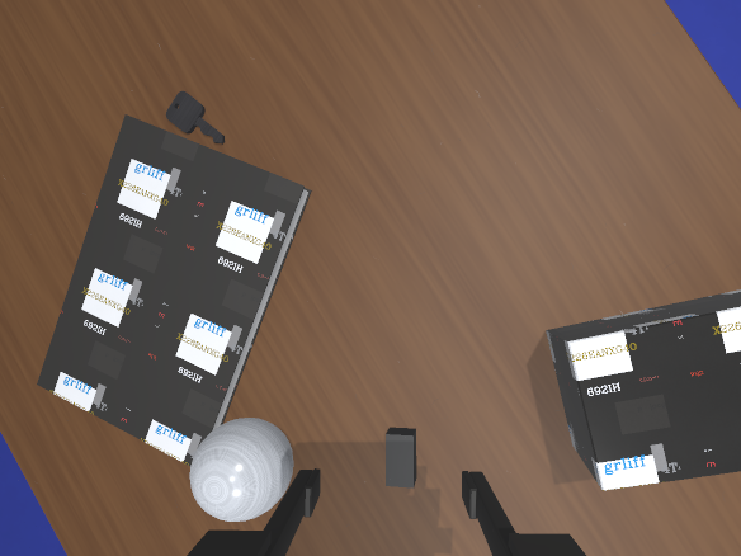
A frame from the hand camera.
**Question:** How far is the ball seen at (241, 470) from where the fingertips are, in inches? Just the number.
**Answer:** 5.7

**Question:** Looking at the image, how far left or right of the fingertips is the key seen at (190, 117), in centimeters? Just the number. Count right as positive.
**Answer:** -15.5

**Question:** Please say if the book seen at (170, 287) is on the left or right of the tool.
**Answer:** left

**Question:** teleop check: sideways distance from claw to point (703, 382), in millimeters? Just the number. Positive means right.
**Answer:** +156

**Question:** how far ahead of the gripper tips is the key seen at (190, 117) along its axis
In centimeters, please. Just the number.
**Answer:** 16.1

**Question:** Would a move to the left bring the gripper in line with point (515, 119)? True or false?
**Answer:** false

